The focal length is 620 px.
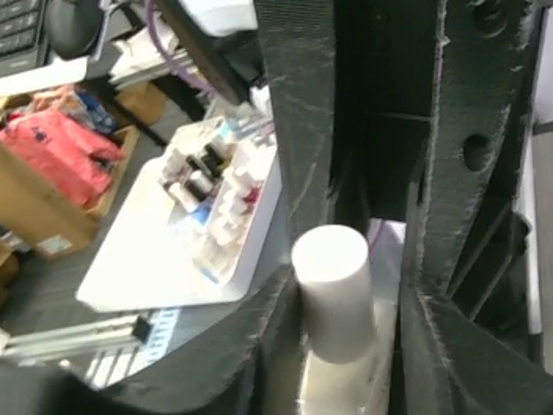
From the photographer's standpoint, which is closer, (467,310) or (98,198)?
(467,310)

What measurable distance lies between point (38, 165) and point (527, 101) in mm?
2611

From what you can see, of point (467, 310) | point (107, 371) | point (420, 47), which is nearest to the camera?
point (420, 47)

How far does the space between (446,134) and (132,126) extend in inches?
103.43

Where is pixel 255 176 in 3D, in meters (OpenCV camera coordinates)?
(-0.027, -0.042, 0.865)

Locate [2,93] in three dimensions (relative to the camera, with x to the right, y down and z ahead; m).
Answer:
(-0.288, -0.121, 0.698)

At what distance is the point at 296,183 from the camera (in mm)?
165

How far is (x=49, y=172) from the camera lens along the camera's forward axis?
8.493 ft

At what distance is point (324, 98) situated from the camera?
0.515 ft

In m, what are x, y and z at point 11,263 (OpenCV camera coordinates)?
(-1.037, 0.221, 2.601)

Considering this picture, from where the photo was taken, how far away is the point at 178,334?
798mm

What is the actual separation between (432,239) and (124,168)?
8.949 ft

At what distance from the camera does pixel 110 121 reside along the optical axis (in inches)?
112.35

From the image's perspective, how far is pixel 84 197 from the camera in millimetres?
2685

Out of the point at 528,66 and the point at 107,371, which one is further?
the point at 107,371

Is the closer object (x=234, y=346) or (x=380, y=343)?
(x=234, y=346)

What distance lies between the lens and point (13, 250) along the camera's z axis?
2.64 m

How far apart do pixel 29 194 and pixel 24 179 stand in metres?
0.06

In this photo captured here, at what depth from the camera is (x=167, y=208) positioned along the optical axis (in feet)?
3.05

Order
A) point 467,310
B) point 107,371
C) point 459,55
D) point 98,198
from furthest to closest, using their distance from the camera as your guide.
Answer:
point 98,198 > point 107,371 > point 467,310 > point 459,55

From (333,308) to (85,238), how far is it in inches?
100.78

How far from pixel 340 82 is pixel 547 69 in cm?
64.7

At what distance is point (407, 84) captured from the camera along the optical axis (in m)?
0.17
